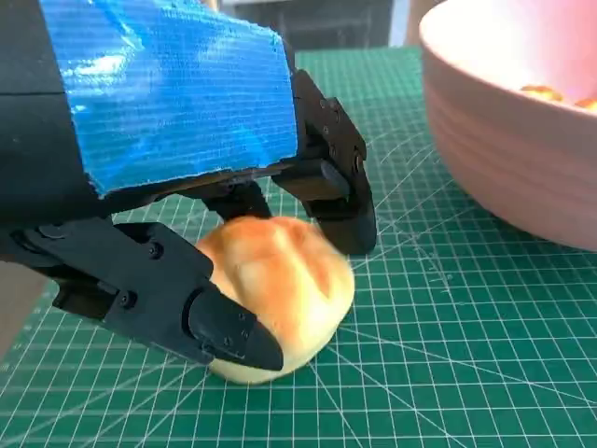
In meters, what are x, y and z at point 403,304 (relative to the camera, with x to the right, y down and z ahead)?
(0.051, 0.038, 0.177)

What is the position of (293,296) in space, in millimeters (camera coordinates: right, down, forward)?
(-1, 23, 122)

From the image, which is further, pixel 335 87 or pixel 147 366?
pixel 335 87

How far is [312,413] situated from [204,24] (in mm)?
137

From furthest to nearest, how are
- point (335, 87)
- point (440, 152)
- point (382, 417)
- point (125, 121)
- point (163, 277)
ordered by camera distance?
point (335, 87)
point (440, 152)
point (382, 417)
point (163, 277)
point (125, 121)

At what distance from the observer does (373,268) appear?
0.636ft

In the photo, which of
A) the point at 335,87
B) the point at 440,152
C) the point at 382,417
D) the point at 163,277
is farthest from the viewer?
the point at 335,87

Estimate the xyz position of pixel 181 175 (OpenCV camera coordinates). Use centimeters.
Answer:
(-2.0, -0.9, 6.5)

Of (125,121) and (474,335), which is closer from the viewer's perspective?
(125,121)

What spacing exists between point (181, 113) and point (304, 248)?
0.08m

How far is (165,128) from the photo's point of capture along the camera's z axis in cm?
6.1

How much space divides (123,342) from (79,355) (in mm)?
19

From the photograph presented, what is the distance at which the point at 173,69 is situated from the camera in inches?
2.41

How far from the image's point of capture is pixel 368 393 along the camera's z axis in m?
0.15

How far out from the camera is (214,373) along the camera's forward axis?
0.513 feet

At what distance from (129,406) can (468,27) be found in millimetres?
262

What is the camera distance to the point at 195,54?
0.209 ft

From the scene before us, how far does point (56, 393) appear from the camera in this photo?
15.3 centimetres

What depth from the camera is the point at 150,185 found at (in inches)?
2.41

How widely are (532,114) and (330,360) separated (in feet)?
0.40

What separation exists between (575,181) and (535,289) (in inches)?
2.72

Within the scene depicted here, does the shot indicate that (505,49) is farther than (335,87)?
No

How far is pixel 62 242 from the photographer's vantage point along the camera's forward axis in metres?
0.07
